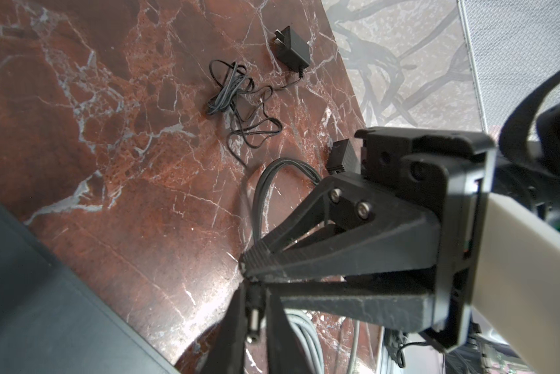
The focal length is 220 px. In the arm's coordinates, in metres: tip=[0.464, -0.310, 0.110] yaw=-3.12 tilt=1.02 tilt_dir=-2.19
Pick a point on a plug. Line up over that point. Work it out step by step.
Plug: pixel (293, 49)
Going straight down, the gripper lands at: (161, 280)
Offset right in the image ≈ 0.137 m
Offset up in the image ≈ 0.259 m
Image right, in the arm's axes = (cos(yaw), sin(yaw)) = (cos(-3.12), sin(-3.12)) = (-1.000, -0.022)
Image up, in the arm's axes = (-sin(yaw), cos(yaw)) = (0.022, -1.000)
Move = offset right × image right + offset up × image up = 0.137 × (-1.000, -0.022) + 0.259 × (0.022, -1.000) = (-0.131, -0.262) m
Target = tip + move = (0.464, -0.310) + (-0.131, -0.262) = (0.333, -0.572) m
Distance to move = √((-0.131)² + (-0.262)²) = 0.293 m
Lined up before the move (within 0.02 m)? 0.293 ≥ 0.02, so no
